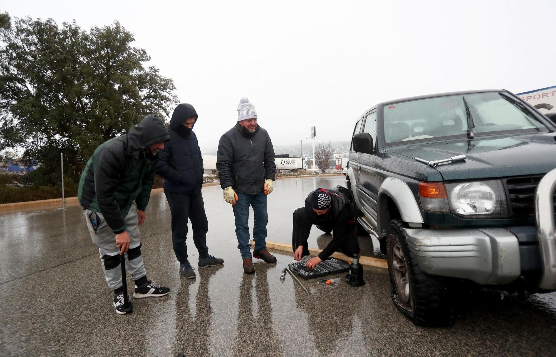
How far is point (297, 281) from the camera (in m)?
3.510
